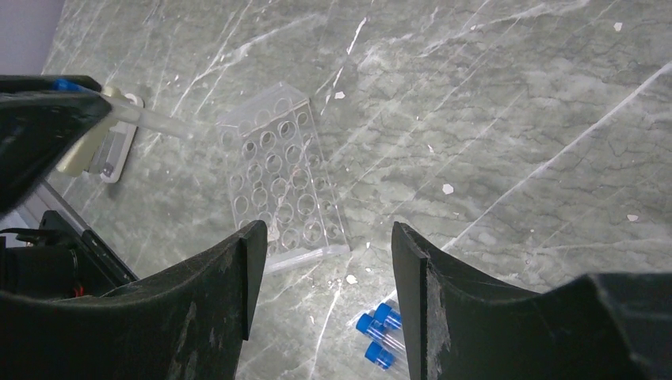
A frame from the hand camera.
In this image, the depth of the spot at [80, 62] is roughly 46.6 centimeters.
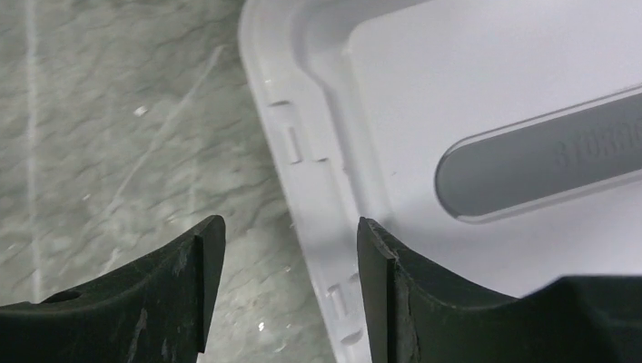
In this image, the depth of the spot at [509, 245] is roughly 17.5 centimeters.
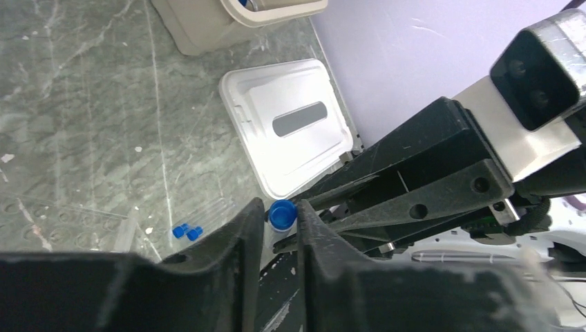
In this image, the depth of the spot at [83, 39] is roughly 32.6 centimeters.
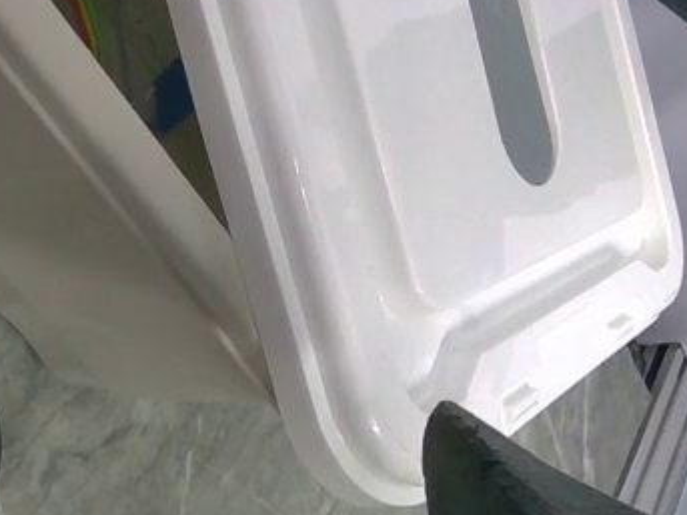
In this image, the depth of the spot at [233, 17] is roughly 17.2 centimeters.
